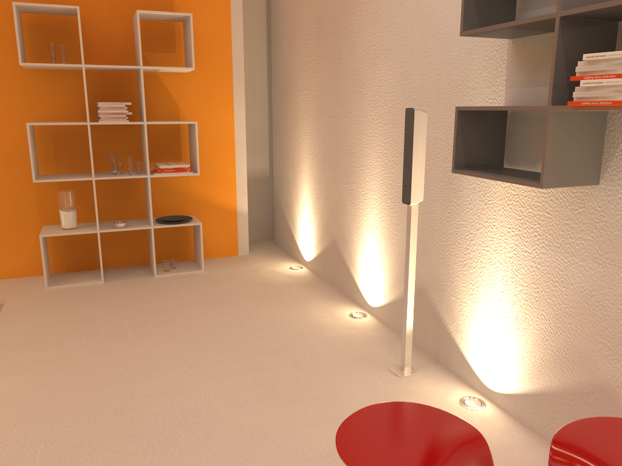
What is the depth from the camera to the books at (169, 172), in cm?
427.0
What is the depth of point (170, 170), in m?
4.263
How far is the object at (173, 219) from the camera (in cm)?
440.0
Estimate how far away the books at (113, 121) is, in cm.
407.4
